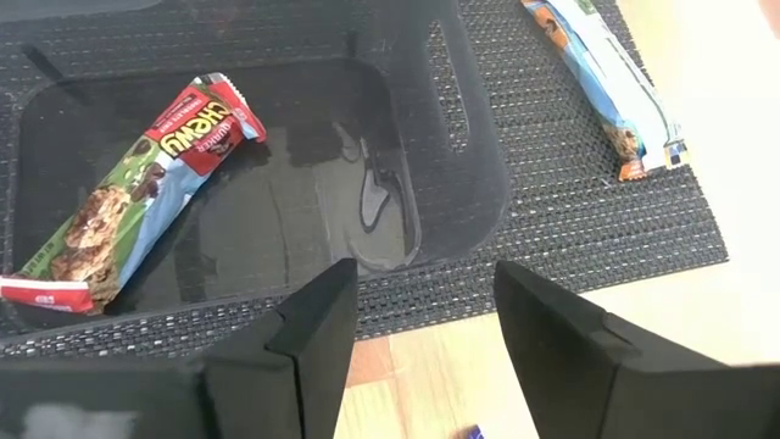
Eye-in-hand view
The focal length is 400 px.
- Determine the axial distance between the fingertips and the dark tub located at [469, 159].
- I'd say 112mm.
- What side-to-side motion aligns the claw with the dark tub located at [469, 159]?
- 31mm right to line up with the dark tub located at [469, 159].
